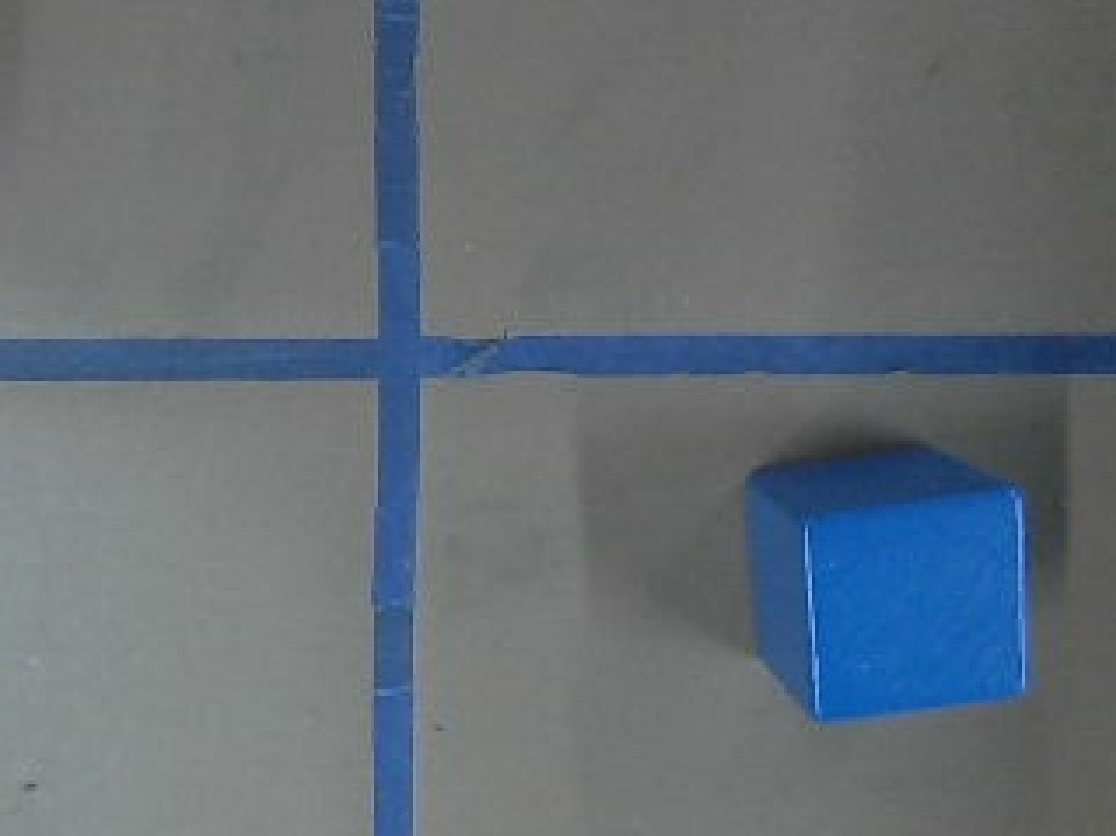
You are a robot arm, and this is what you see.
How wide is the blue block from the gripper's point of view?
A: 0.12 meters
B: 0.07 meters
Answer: B: 0.07 meters
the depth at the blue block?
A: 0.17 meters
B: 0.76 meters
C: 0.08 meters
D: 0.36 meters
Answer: D: 0.36 meters
